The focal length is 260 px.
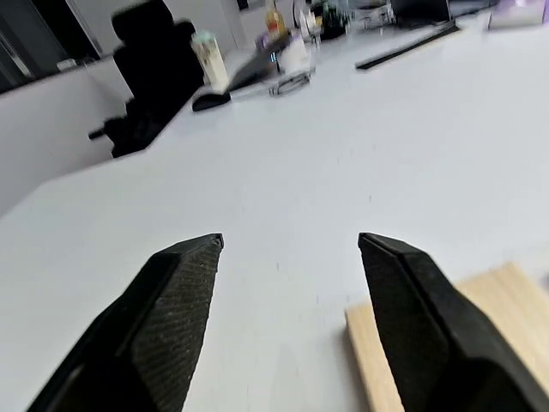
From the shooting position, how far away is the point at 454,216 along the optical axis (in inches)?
7.61

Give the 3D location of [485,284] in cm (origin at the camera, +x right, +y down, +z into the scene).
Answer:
(10.3, 3.1, 13.2)

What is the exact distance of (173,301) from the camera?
0.065 m

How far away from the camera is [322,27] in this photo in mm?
1064

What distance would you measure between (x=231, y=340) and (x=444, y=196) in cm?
19.5

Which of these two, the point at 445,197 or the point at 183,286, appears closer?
the point at 183,286

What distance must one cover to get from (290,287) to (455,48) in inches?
22.45

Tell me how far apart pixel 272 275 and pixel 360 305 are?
0.245 feet

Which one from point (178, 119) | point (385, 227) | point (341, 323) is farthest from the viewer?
point (178, 119)

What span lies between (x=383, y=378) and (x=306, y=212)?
15.2 cm

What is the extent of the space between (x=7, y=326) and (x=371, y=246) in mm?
327

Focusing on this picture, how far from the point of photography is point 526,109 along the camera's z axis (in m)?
0.271

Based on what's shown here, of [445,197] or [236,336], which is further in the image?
[445,197]

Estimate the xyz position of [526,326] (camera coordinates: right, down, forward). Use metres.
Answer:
(0.107, 0.046, 0.114)

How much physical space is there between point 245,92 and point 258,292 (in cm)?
64.2

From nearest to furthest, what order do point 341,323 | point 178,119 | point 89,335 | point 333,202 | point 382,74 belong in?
point 89,335 → point 341,323 → point 333,202 → point 382,74 → point 178,119

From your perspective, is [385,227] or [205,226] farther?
[205,226]

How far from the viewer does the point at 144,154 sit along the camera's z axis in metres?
0.511

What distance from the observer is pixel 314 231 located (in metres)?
0.221

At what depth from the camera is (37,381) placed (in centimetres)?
17.9

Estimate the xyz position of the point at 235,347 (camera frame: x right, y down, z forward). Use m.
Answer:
(-0.029, 0.077, 0.161)

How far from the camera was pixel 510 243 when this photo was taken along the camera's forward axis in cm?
16.4

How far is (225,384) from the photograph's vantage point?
0.479 feet
